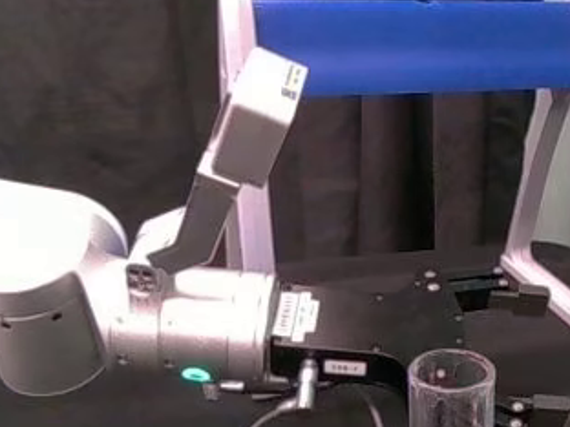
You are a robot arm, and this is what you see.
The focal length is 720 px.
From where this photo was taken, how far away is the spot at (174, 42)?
Approx. 1.178 m
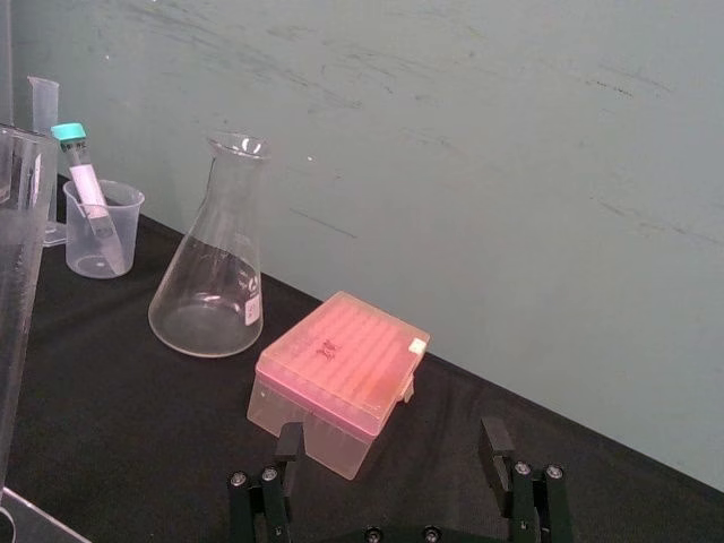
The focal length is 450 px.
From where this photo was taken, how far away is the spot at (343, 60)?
Approx. 0.628 m
